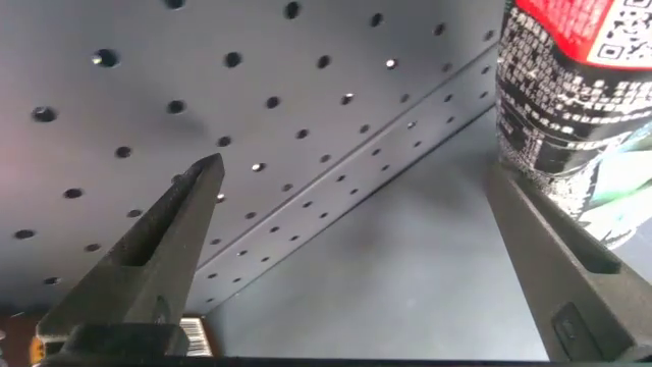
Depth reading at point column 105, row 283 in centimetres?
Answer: 7.3
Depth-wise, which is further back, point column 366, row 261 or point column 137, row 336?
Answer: point column 366, row 261
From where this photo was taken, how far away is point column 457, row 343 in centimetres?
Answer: 17.9
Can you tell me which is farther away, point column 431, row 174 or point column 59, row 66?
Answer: point column 431, row 174
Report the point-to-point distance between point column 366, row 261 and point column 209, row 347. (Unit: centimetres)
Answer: 11.9
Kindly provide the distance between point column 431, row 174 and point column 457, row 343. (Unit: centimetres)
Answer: 10.0
